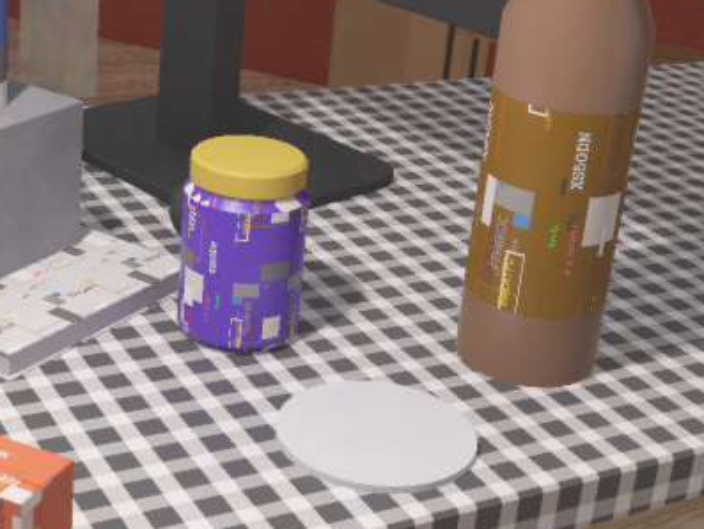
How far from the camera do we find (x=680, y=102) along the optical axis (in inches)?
49.65

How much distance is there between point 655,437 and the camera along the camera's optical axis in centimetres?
71.2

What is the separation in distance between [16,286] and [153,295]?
7.4cm

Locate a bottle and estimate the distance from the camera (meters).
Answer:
[563,119], 0.689 meters

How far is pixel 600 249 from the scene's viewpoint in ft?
2.38

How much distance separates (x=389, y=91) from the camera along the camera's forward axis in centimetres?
120.3

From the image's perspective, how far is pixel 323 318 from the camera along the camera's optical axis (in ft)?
2.61

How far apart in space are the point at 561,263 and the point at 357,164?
30.9cm

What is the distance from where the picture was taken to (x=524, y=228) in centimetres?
71.5

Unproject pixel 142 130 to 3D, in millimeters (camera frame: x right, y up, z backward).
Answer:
(-149, 96, -1022)

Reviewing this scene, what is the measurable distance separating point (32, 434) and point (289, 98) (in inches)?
21.69

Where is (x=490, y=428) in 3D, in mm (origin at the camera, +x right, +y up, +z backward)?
(68, -80, -704)

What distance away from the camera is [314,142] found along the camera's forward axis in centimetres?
103.4

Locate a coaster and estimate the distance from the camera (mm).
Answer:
(376, 437), 678 mm

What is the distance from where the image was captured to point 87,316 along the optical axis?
0.74 m
